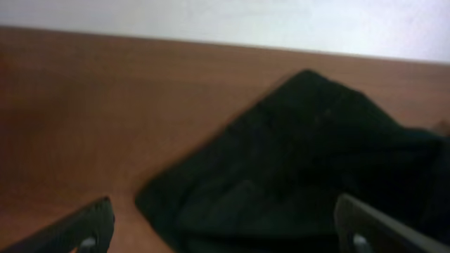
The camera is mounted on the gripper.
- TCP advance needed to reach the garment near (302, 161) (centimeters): 23.8
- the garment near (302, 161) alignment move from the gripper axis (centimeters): right 12.5, down 14.2
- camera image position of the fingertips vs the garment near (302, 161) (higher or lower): lower
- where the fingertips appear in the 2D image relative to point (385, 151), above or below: below
